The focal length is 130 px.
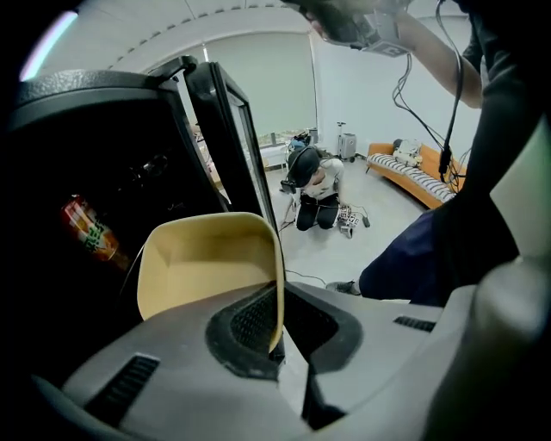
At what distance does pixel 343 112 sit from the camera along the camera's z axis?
190.0 centimetres

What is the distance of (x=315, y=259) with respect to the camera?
3.300 feet

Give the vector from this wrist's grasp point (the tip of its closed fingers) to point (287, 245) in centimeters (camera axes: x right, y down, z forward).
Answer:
(9.0, 19.7, 104.1)

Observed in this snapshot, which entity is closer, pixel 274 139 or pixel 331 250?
pixel 331 250

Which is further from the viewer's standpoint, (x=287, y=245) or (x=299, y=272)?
(x=287, y=245)

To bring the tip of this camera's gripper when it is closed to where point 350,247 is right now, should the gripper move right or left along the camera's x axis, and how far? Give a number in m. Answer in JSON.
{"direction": "right", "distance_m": 0.634}

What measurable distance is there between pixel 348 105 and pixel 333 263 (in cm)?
279.5

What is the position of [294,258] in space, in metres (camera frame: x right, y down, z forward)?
(0.148, 0.339, 1.047)

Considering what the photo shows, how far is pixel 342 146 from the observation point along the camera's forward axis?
2.146 meters

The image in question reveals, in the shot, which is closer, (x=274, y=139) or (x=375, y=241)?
(x=375, y=241)

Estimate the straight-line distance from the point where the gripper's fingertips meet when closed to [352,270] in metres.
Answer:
1.017

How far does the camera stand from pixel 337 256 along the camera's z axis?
986mm

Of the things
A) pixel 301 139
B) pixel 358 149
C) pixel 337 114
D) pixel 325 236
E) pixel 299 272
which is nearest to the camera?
pixel 299 272

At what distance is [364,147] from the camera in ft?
7.177

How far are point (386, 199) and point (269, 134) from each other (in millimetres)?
2209

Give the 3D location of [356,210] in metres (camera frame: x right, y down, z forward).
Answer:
(0.899, -0.085, 1.311)

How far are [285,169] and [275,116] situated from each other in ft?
3.282

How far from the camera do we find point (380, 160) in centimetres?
149.4

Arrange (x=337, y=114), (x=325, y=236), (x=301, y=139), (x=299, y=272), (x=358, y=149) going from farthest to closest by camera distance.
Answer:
(x=358, y=149) → (x=337, y=114) → (x=301, y=139) → (x=325, y=236) → (x=299, y=272)

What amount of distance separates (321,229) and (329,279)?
1.604 ft

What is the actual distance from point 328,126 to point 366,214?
6.299 ft

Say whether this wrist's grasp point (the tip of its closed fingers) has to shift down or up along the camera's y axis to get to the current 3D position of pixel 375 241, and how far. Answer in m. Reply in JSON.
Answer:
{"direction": "down", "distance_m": 0.158}

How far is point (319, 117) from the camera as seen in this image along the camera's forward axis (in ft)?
6.653

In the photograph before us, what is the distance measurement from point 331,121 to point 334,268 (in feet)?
8.470

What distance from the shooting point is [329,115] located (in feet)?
6.519

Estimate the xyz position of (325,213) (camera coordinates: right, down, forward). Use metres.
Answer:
(0.381, -0.039, 0.978)

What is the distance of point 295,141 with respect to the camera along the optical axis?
1.627 m
